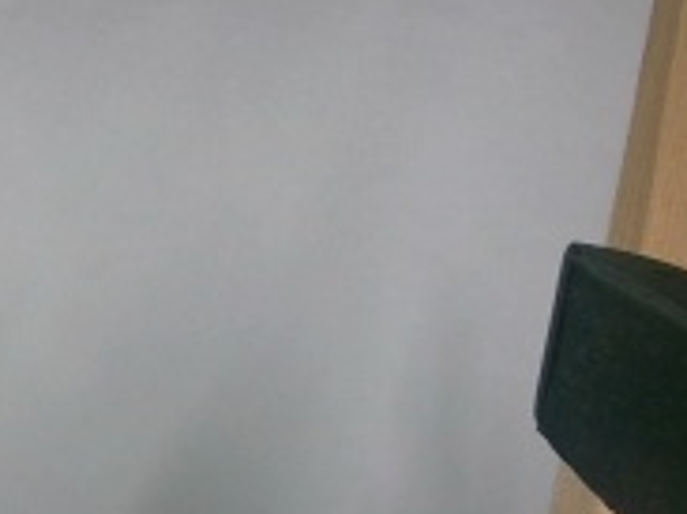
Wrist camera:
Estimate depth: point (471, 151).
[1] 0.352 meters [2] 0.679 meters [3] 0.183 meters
[3] 0.183 meters
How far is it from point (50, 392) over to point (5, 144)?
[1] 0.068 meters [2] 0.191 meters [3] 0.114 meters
[1] 0.068 meters
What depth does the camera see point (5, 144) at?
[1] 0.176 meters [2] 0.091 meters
[1] 0.176 meters
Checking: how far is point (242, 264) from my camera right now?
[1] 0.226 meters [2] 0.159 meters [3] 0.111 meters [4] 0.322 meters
[2] 0.159 meters
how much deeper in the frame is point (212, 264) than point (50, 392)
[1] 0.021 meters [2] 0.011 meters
[1] 0.021 meters
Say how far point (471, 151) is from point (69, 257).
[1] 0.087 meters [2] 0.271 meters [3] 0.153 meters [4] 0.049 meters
[1] 0.087 meters
